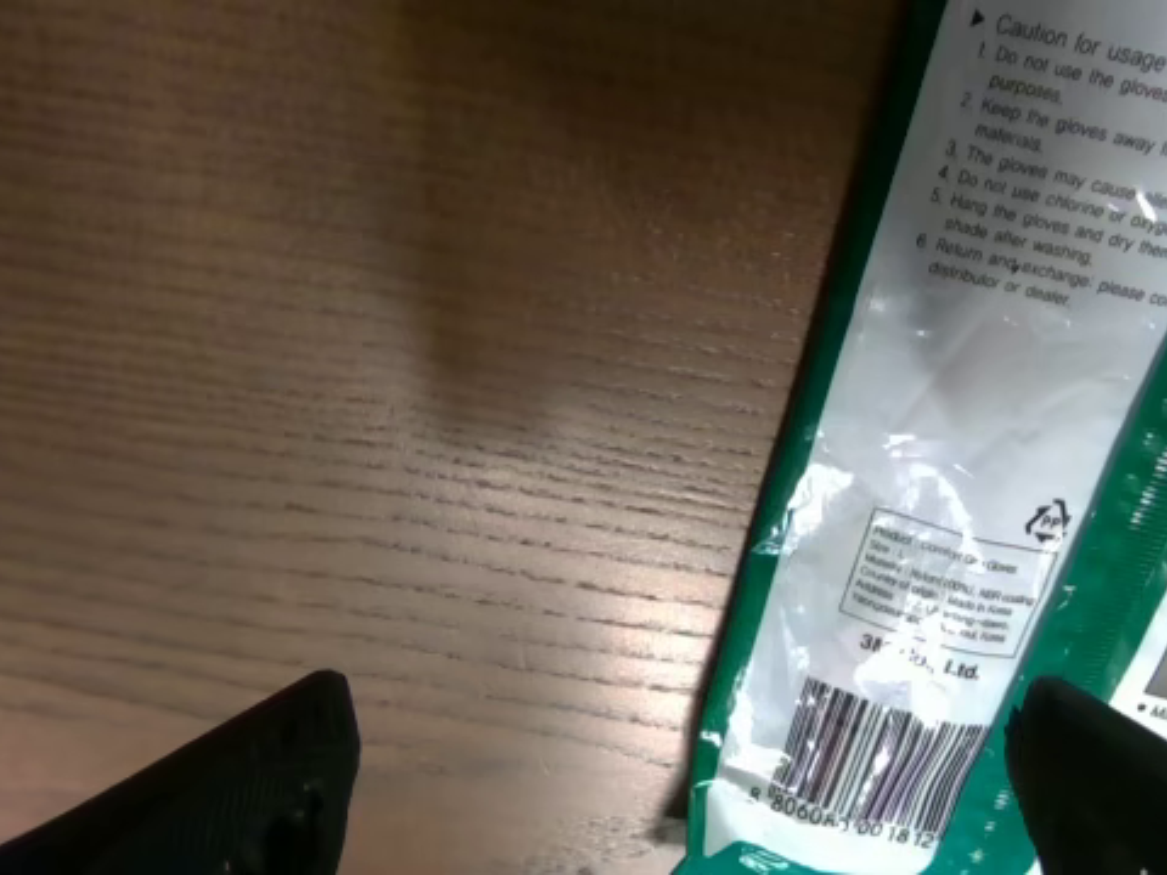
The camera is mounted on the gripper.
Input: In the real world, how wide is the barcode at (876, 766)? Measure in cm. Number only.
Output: 3.4
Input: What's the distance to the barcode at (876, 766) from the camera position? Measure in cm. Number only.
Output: 15.2
